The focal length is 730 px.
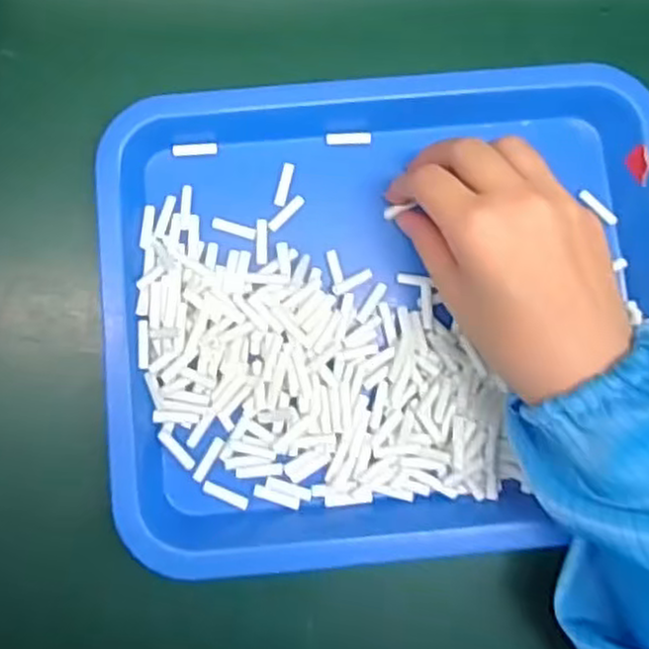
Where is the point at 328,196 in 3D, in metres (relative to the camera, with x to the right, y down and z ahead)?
(0.002, -0.067, 0.379)

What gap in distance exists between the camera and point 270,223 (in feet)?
1.229

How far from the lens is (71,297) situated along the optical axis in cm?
37.3

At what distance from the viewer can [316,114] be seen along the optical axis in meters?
0.382

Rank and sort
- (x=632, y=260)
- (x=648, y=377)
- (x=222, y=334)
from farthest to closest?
1. (x=632, y=260)
2. (x=222, y=334)
3. (x=648, y=377)

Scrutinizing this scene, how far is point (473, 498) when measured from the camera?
38.3 cm

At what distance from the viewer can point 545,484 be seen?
33.2 cm

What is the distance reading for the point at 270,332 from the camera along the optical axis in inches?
14.50

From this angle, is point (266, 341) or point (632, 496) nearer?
point (632, 496)

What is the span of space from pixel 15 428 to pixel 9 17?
0.217m

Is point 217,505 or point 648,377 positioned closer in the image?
point 648,377

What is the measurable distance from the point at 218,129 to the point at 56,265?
11.2 cm

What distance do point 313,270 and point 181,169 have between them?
0.283 ft

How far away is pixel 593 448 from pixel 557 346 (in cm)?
4.0

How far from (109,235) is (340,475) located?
6.35 inches

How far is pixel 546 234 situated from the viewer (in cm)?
31.0

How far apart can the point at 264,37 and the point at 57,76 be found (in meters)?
0.116

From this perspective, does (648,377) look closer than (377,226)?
Yes

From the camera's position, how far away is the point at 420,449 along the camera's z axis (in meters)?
0.378

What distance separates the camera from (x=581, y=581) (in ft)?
1.201

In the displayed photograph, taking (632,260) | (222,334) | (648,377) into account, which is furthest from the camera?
(632,260)

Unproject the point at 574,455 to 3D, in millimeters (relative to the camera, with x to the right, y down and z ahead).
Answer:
(97, 49, 317)

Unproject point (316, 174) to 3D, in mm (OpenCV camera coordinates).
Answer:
(-4, -79, 379)
